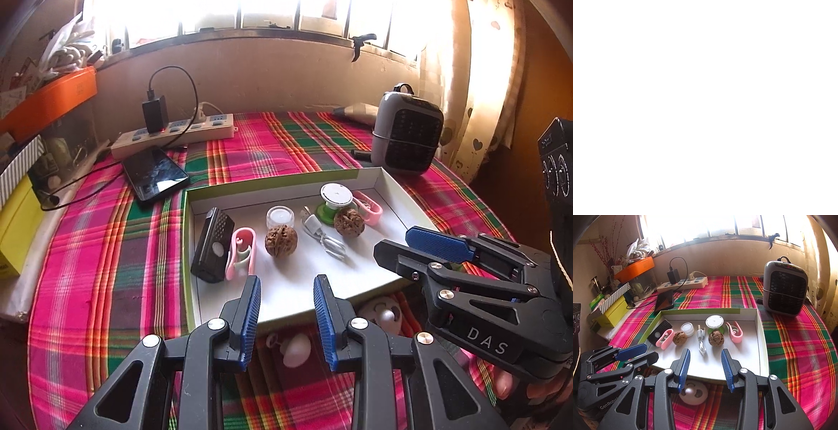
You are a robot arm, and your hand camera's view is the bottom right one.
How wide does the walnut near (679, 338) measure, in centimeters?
3.0

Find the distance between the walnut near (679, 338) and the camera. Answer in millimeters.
191

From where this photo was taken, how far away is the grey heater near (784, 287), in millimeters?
160

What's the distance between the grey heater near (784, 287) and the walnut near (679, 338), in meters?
0.250

